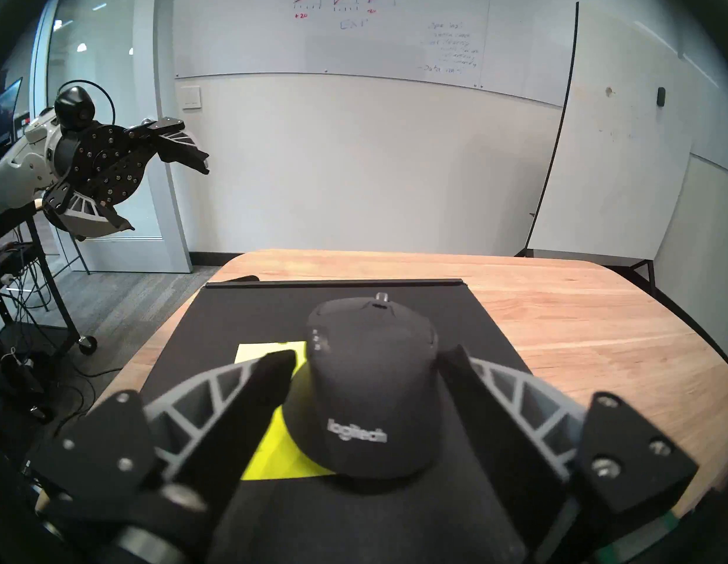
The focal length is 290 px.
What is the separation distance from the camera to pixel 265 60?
1378 millimetres

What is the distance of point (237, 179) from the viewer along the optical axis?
1.717 metres

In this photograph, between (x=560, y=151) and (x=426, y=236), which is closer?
(x=560, y=151)

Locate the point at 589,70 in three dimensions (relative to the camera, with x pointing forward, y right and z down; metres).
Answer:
(1.184, 1.212, -1.130)

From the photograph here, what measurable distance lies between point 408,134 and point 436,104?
23.5 cm

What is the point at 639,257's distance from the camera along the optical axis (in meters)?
1.782

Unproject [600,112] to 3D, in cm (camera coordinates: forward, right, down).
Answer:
(129.8, 133.0, -94.4)

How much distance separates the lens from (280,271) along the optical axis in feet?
1.784

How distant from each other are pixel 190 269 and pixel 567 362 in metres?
2.163

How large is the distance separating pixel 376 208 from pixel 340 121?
56.3 cm

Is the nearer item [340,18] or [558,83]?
[340,18]

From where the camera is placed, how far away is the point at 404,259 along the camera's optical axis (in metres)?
0.620

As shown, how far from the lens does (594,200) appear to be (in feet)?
5.140

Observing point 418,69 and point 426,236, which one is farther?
point 426,236

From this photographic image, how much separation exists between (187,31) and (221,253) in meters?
1.404

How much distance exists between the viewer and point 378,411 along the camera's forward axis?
99 mm

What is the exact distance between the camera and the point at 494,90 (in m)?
1.495

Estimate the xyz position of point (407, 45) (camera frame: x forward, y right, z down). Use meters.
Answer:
(1.368, 0.238, -1.282)

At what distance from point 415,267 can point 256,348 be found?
0.466m

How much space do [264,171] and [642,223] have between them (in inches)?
101.07

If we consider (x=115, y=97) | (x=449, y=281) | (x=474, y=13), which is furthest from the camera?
(x=115, y=97)

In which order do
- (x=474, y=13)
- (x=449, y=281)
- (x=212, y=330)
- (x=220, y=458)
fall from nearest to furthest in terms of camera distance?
1. (x=220, y=458)
2. (x=212, y=330)
3. (x=449, y=281)
4. (x=474, y=13)

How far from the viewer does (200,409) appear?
0.254 ft
